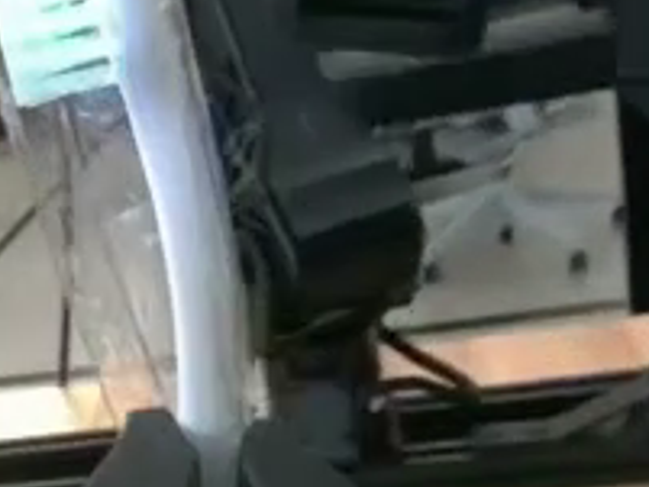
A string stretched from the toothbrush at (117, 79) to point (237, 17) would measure 38.4 cm.
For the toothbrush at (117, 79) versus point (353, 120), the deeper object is point (353, 120).
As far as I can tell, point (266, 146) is 45.9 cm from the camera.
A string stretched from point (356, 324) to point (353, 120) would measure 9.1 cm.
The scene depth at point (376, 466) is 48.3 cm.
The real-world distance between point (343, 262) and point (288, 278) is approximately 2.5 cm.
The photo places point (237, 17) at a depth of 47.9 cm.
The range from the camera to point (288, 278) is 45.0 cm.
